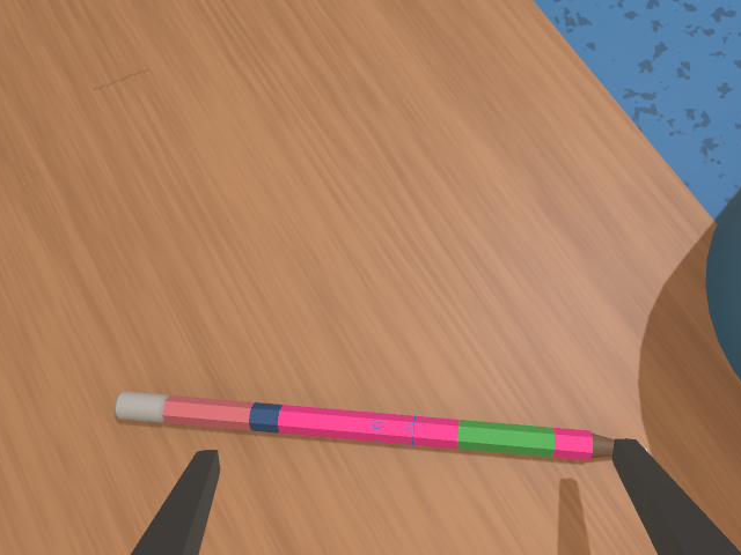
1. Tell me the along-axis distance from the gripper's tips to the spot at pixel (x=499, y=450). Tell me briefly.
About 0.021 meters along the axis.
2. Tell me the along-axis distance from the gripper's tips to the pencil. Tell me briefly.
About 0.026 meters along the axis.
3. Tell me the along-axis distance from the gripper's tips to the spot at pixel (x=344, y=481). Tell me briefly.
About 0.024 meters along the axis.
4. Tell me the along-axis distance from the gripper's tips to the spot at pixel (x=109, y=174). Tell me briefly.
About 0.086 meters along the axis.
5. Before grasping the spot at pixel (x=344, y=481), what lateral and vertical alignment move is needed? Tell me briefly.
Roughly 0.016 meters left and 0.027 meters down.
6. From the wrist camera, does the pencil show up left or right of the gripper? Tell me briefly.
Left, judging by the image.
